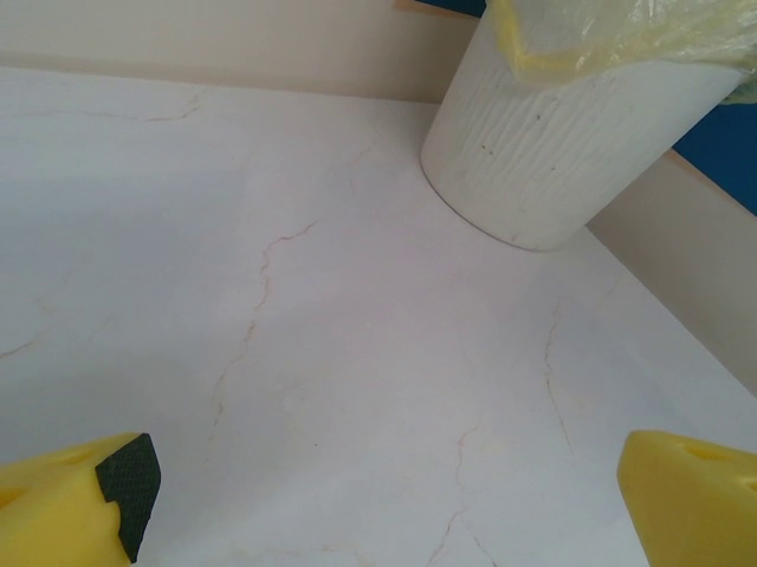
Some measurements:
With respect to the gripper, is the thin yellowish liner at column 615, row 36 located on the left or on the right?
A. left B. right
B. right

Forward distance along the approach axis, fingertips to the thin yellowish liner at column 615, row 36?
A. 514 millimetres B. 337 millimetres
B. 337 millimetres

